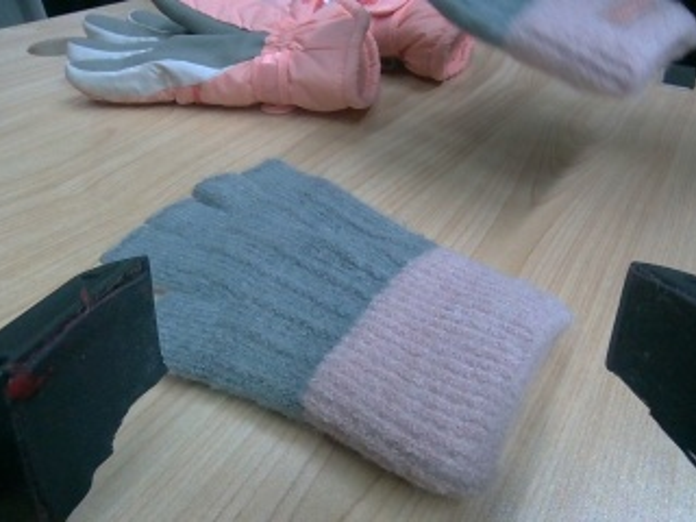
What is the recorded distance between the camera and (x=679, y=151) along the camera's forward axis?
0.886ft

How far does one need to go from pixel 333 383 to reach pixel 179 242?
0.297ft

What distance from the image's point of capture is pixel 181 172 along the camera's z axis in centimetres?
23.7

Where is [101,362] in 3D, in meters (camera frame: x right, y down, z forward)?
(-0.037, 0.015, 0.070)

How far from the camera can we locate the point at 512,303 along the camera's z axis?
0.149 m

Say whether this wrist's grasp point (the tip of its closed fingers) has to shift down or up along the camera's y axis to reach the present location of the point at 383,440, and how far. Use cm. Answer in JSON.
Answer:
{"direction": "down", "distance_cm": 3.8}

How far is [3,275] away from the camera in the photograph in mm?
178

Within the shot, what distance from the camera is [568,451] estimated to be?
0.436 feet

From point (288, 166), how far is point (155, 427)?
0.135 metres

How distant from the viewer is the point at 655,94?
0.330 m

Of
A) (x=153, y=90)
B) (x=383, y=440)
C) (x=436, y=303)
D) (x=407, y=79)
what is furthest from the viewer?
(x=407, y=79)

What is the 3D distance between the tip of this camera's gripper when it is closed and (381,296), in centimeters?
4.1

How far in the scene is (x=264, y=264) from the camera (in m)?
0.171

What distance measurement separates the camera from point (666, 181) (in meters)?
0.244

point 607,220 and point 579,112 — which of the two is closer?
point 607,220

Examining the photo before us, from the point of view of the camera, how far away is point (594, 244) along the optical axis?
20.4 cm

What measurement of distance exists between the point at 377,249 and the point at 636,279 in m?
0.101

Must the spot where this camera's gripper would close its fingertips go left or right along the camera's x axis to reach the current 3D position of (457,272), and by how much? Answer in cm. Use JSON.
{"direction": "right", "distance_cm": 3.0}

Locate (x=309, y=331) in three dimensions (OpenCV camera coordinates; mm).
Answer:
(-12, 22, 146)

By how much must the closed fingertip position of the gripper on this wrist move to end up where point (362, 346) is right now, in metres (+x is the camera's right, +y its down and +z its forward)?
(-0.003, 0.018, 0.025)

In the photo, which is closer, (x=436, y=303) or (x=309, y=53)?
(x=436, y=303)

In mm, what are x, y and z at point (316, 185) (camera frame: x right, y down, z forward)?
(-14, -33, 211)

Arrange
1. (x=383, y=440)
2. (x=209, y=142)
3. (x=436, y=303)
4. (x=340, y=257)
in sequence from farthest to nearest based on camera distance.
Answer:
(x=209, y=142) → (x=340, y=257) → (x=436, y=303) → (x=383, y=440)

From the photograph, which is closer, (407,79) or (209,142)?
(209,142)

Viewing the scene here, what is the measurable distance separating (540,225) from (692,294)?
14.5 centimetres

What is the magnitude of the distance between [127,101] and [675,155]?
0.322 meters

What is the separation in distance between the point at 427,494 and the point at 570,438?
4.7 centimetres
